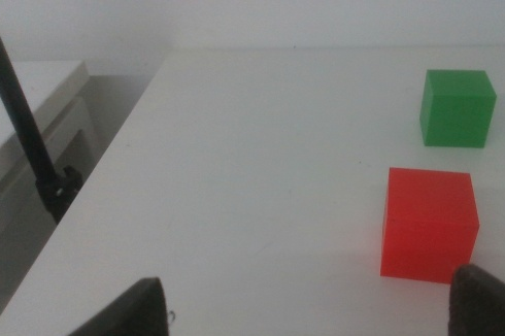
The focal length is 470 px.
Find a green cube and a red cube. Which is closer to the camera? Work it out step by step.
Green cube: at (459, 107), depth ≈ 39.3 cm
Red cube: at (430, 226), depth ≈ 26.8 cm
Comparison: 26.8 < 39.3
Answer: red cube
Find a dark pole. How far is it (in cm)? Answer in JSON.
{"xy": [19, 114], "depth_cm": 39.6}
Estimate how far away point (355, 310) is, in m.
0.278
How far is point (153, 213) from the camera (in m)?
0.359
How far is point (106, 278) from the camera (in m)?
0.308
